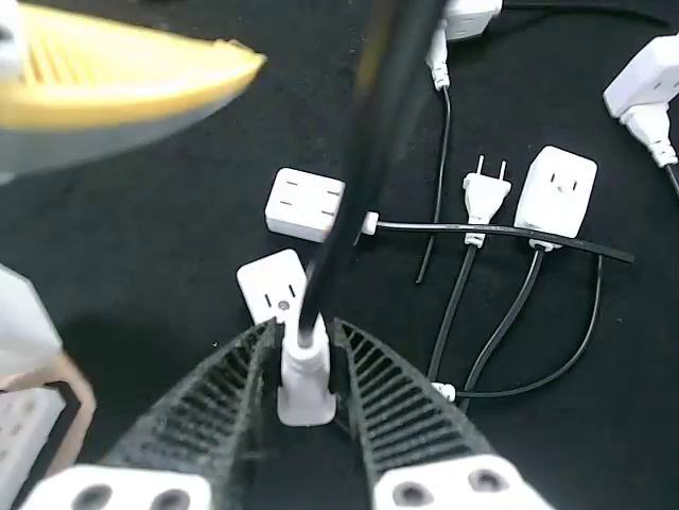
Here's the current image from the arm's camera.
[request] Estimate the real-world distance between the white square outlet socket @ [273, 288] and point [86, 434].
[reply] ~10.4 cm
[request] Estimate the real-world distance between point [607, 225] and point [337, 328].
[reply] ~19.6 cm
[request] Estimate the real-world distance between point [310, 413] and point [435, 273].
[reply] ~13.0 cm
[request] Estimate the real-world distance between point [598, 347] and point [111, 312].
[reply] ~23.6 cm
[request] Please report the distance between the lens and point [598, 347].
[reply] ~23.5 cm
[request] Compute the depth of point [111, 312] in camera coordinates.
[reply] ~23.2 cm
